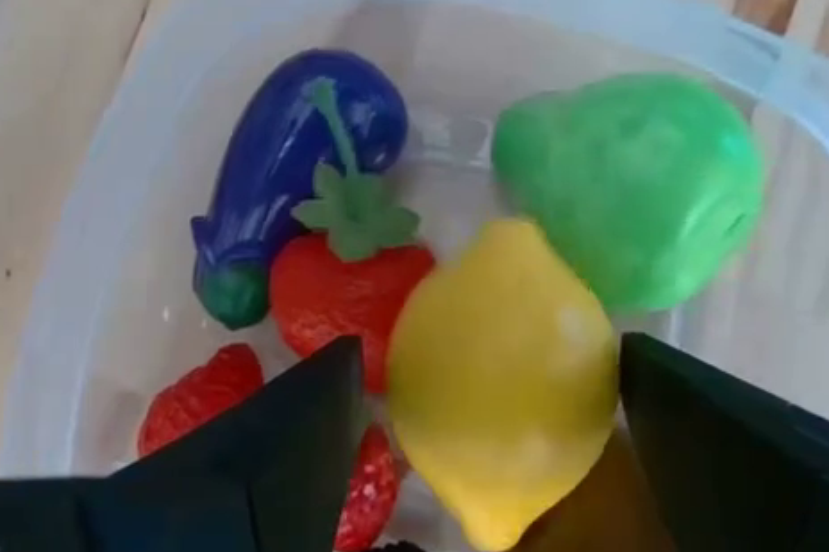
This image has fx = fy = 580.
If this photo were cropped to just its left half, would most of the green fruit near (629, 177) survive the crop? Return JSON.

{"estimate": "no"}

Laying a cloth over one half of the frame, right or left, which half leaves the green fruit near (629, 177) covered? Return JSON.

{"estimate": "right"}

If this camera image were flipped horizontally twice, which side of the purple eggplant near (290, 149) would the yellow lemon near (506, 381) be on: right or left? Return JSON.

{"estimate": "right"}

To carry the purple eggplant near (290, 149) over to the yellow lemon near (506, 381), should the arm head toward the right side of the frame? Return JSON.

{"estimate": "yes"}

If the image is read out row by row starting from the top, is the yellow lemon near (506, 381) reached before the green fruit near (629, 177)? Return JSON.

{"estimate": "no"}

